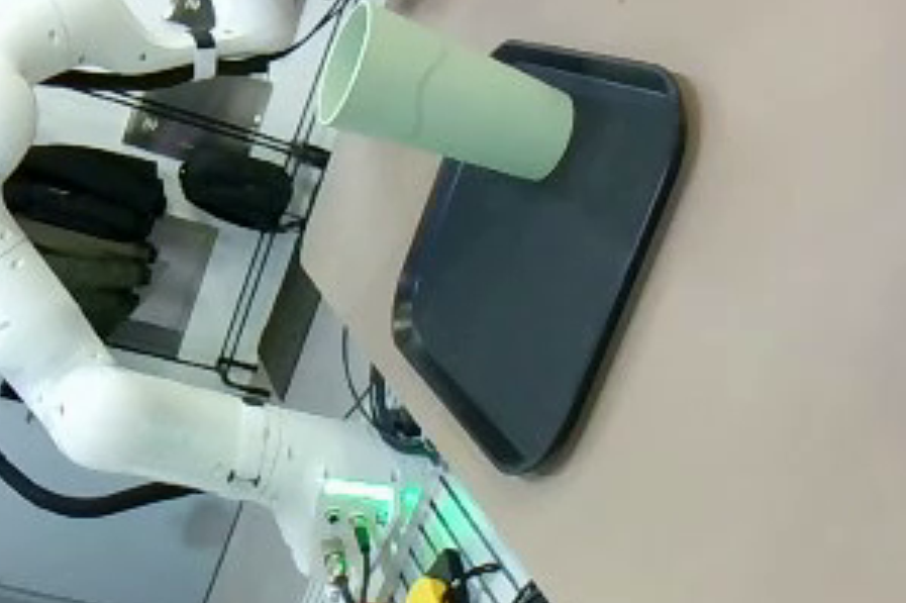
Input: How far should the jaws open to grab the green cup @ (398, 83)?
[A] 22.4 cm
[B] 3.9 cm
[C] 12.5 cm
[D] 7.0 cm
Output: D
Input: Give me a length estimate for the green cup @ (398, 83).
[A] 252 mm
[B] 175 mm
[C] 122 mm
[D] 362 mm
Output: B
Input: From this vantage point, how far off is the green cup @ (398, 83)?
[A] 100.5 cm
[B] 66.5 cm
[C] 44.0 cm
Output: B
